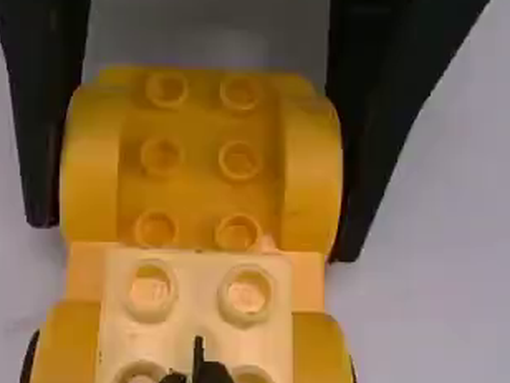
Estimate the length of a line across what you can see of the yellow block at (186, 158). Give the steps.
True size ≈ 5.2 cm
Opposite edges: (63, 152), (341, 167)
Size in pixels = √((341 − 63)² + (167 − 152)²) = 278 px
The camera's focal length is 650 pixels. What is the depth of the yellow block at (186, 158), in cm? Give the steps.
Distance = focal length × true size ÷ size in pixels = 650 × 5.2 ÷ 278 = 12.2 cm
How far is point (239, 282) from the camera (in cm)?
11.1
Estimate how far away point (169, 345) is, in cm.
10.6
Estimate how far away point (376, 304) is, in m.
0.147
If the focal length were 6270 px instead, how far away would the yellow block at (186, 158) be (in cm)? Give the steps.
Distance = focal length × true size ÷ size in pixels = 6270 × 5.2 ÷ 278 = 117.3 cm
